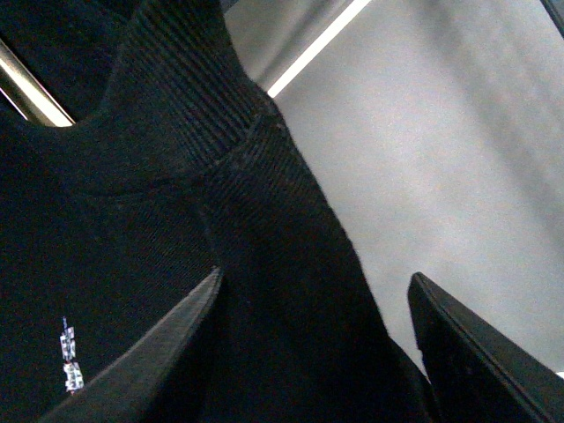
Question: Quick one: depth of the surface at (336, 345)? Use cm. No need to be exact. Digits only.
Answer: 9

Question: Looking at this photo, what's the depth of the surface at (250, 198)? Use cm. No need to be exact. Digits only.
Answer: 8

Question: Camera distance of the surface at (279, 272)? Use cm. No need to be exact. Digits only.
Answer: 8

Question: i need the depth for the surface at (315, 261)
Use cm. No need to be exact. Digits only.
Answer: 8

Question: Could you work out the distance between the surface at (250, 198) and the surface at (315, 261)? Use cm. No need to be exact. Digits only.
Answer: 2

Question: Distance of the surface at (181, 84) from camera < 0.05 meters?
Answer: no

